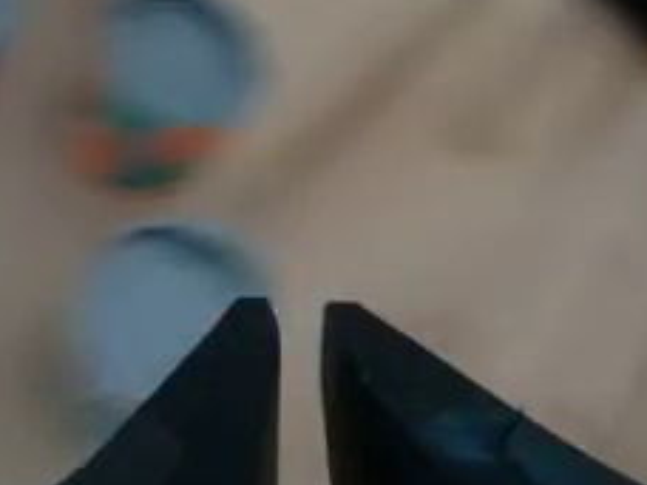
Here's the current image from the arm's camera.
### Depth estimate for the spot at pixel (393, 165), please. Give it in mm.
610 mm from the camera.

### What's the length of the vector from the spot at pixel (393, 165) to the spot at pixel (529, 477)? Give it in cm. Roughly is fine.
roughly 55 cm

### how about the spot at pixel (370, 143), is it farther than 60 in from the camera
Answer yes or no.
no

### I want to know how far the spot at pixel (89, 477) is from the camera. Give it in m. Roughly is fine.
0.06 m, roughly.

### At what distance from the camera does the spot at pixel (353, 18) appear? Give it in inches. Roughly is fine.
Looks like 26 in.

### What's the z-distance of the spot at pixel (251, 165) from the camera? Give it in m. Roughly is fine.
It's roughly 0.56 m from the lens.

